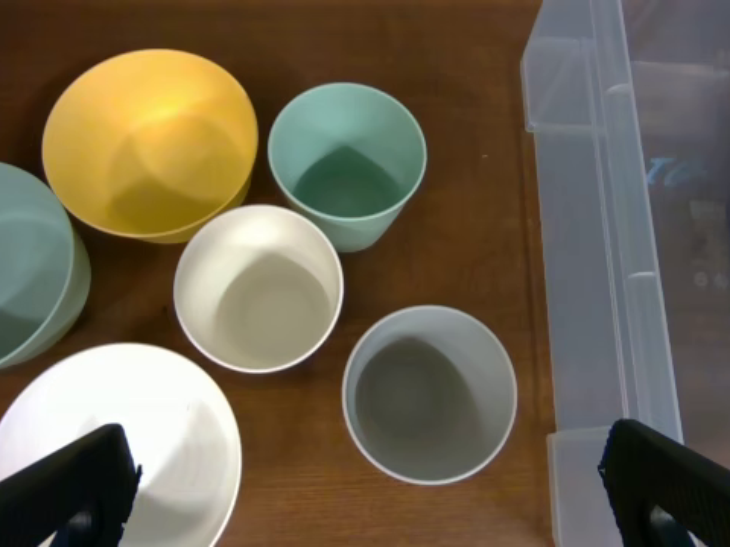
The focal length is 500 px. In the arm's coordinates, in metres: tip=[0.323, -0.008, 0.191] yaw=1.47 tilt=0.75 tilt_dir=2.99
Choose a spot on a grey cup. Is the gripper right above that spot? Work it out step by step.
Grey cup: at (428, 382)
Spot straight below the gripper: (356, 435)
Offset right in the picture: about 0.043 m
Offset up in the picture: about 0.030 m
Picture right, in the arm's axes = (cos(yaw), sin(yaw)) = (cos(1.47), sin(1.47)) = (0.101, 0.995)
Picture up, in the arm's axes = (-sin(yaw), cos(yaw)) = (-0.995, 0.101)
Move = offset right * picture right + offset up * picture up = 0.043 * (0.101, 0.995) + 0.030 * (-0.995, 0.101) = (-0.026, 0.046) m
Goal = tip + move = (0.323, -0.008) + (-0.026, 0.046) = (0.297, 0.038) m
Length of the move = sqrt((-0.026)^2 + 0.046^2) = 0.053 m
Lined up (within 0.02 m)? 0.053 >= 0.02, so no
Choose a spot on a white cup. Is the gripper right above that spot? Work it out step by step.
White cup: at (259, 271)
Spot straight below the gripper: (356, 435)
Offset right in the picture: about -0.059 m
Offset up in the picture: about 0.092 m
Picture right, in the arm's axes = (cos(yaw), sin(yaw)) = (cos(1.47), sin(1.47)) = (0.101, 0.995)
Picture up, in the arm's axes = (-sin(yaw), cos(yaw)) = (-0.995, 0.101)
Move = offset right * picture right + offset up * picture up = -0.059 * (0.101, 0.995) + 0.092 * (-0.995, 0.101) = (-0.097, -0.049) m
Goal = tip + move = (0.323, -0.008) + (-0.097, -0.049) = (0.226, -0.057) m
Length of the move = sqrt((-0.097)^2 + (-0.049)^2) = 0.109 m
Lined up (within 0.02 m)? 0.109 >= 0.02, so no
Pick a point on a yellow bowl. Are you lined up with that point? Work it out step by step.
Yellow bowl: at (151, 129)
Spot straight below the gripper: (356, 435)
Offset right in the picture: about -0.140 m
Offset up in the picture: about 0.192 m
Picture right, in the arm's axes = (cos(yaw), sin(yaw)) = (cos(1.47), sin(1.47)) = (0.101, 0.995)
Picture up, in the arm's axes = (-sin(yaw), cos(yaw)) = (-0.995, 0.101)
Move = offset right * picture right + offset up * picture up = -0.140 * (0.101, 0.995) + 0.192 * (-0.995, 0.101) = (-0.205, -0.120) m
Goal = tip + move = (0.323, -0.008) + (-0.205, -0.120) = (0.118, -0.128) m
Length of the move = sqrt((-0.205)^2 + (-0.120)^2) = 0.238 m
Lined up (within 0.02 m)? 0.238 >= 0.02, so no
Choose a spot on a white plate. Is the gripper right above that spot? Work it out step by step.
White plate: at (131, 385)
Spot straight below the gripper: (356, 435)
Offset right in the picture: about -0.123 m
Offset up in the picture: about 0.024 m
Picture right, in the arm's axes = (cos(yaw), sin(yaw)) = (cos(1.47), sin(1.47)) = (0.101, 0.995)
Picture up, in the arm's axes = (-sin(yaw), cos(yaw)) = (-0.995, 0.101)
Move = offset right * picture right + offset up * picture up = -0.123 * (0.101, 0.995) + 0.024 * (-0.995, 0.101) = (-0.036, -0.120) m
Goal = tip + move = (0.323, -0.008) + (-0.036, -0.120) = (0.287, -0.128) m
Length of the move = sqrt((-0.036)^2 + (-0.120)^2) = 0.125 m
Lined up (within 0.02 m)? 0.125 >= 0.02, so no
